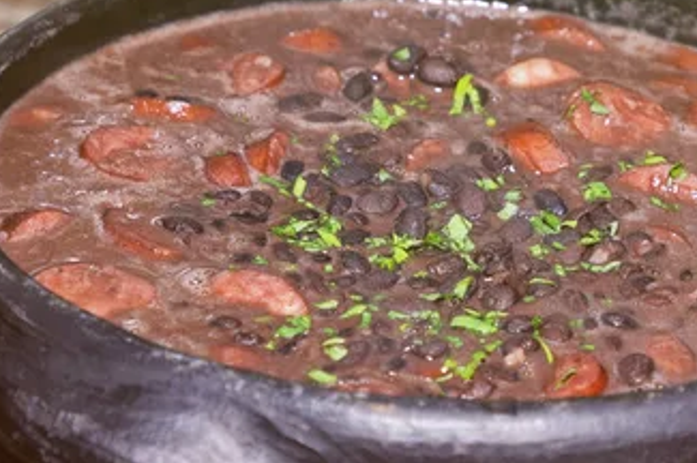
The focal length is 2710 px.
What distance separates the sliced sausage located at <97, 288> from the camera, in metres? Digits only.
0.60

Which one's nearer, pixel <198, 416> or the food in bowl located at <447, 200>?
pixel <198, 416>

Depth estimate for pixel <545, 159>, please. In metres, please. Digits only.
0.67

